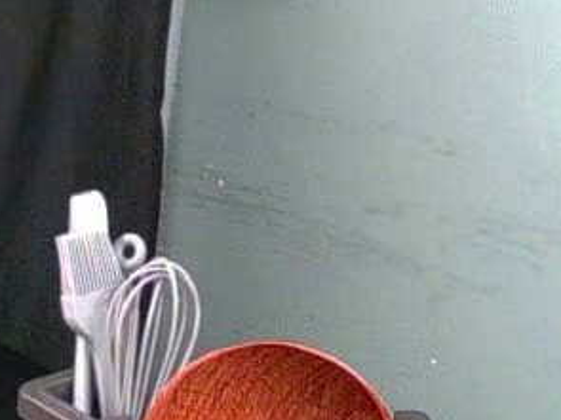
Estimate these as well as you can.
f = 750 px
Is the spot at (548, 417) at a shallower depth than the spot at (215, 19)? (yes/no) Yes
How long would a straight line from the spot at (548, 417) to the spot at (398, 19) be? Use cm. Roughly 45.4 cm
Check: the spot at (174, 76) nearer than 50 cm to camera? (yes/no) No
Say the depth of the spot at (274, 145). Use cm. Roughly 94.8 cm
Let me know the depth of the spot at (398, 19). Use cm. Roughly 85.1 cm
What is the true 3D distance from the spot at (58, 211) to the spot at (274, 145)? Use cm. Roughly 30.1 cm
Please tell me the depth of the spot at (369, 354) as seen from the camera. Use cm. Roughly 90.9 cm
